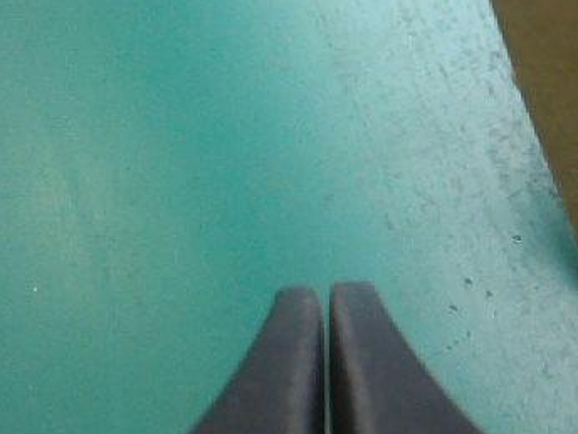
Say the depth of point column 182, row 12. Give it in meters. Number only.
0.458
depth check: point column 273, row 290 vs point column 99, row 84, which is farther
point column 99, row 84
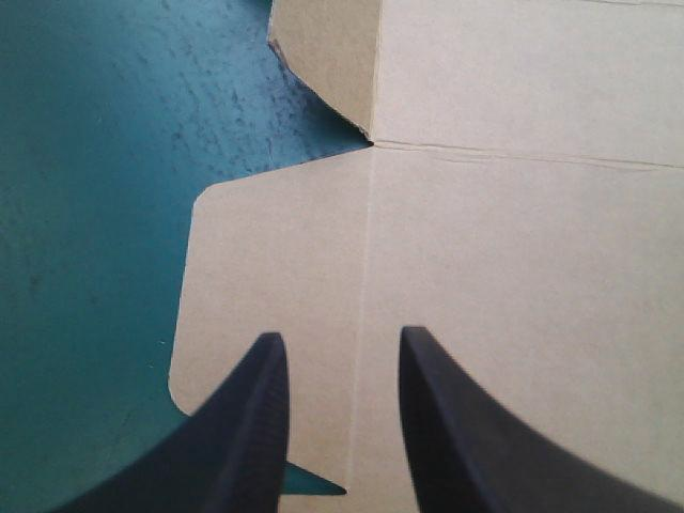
Say the depth of point column 639, row 359. Give it in meters. Number only.
0.279
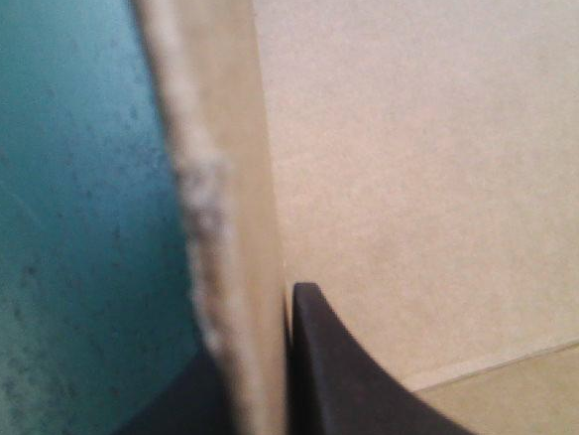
Say the depth of point column 330, row 368. Give it in meters. Number only.
0.081
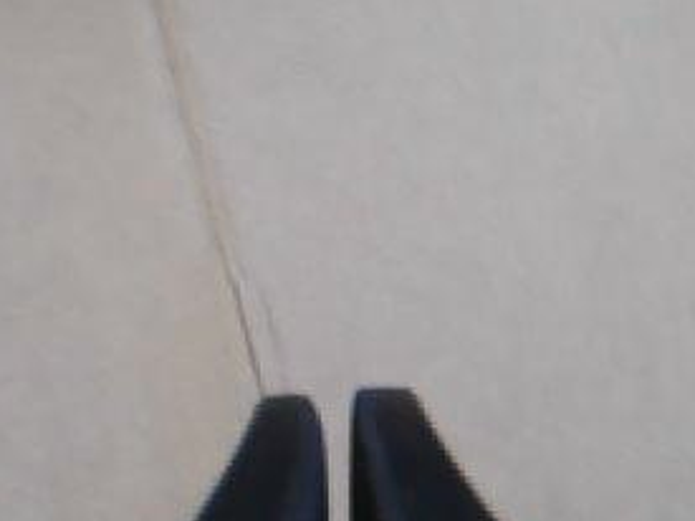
Say the depth of point column 120, row 416. Give it in meters. Number only.
0.287
